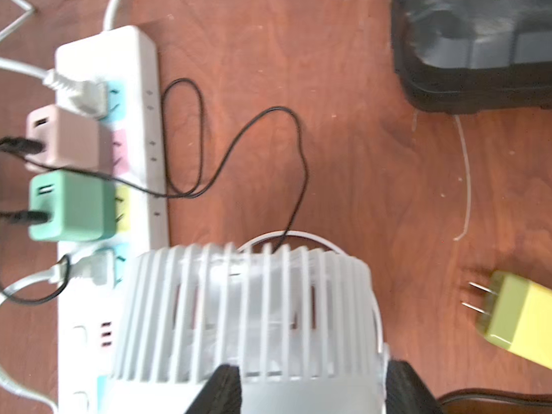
If the arm must stay on the far side of the white power strip near (149, 105) from the yellow adapter near (529, 321), which side of the white power strip near (149, 105) should it be on, left or right?
[A] right
[B] left
-> [B] left
Suppose the white power strip near (149, 105) moved straight down the image without any sideways drift. Would it end up in the left half of the frame?
[A] no
[B] yes
-> [B] yes
Pushing a blind up over this picture from the bottom, which disappears first: the white power strip near (149, 105) or the white fan near (245, 313)?
[A] the white fan
[B] the white power strip
-> [A] the white fan
Assuming they are the same real size, which would fill less of this camera's frame, the white power strip near (149, 105) or the white fan near (245, 313)?
[A] the white fan
[B] the white power strip
-> [B] the white power strip
Which of the white fan near (245, 313) or the white power strip near (149, 105) would a ball rolled straight from the camera at constant speed take longer to hit, if aimed at each in turn?
[A] the white fan
[B] the white power strip
-> [B] the white power strip
Which horizontal direction in the image must a gripper holding the yellow adapter near (529, 321) go to deliver it to the white fan near (245, 313), left or right?
[A] left
[B] right
-> [A] left
